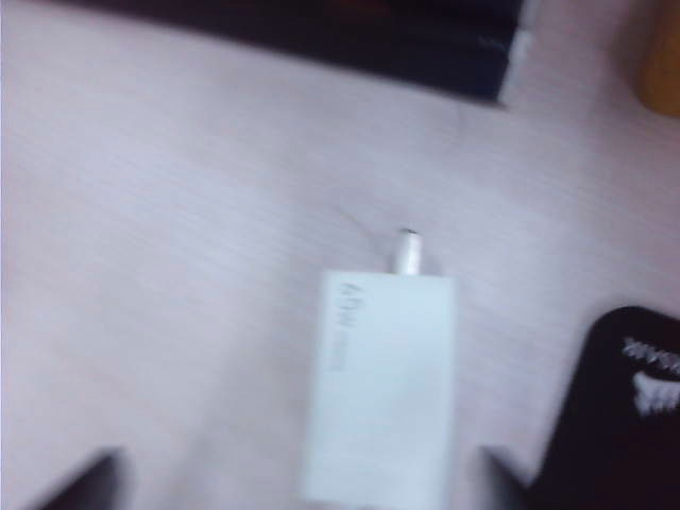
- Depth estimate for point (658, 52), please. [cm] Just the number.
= 17.1
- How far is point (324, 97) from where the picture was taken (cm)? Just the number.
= 20.6
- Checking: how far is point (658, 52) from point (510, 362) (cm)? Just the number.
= 12.2
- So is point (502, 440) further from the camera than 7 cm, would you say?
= Yes.
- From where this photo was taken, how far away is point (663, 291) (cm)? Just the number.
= 16.9
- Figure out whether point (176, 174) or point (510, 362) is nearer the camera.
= point (510, 362)
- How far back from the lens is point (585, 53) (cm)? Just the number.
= 19.0
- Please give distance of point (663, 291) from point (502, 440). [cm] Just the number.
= 7.6
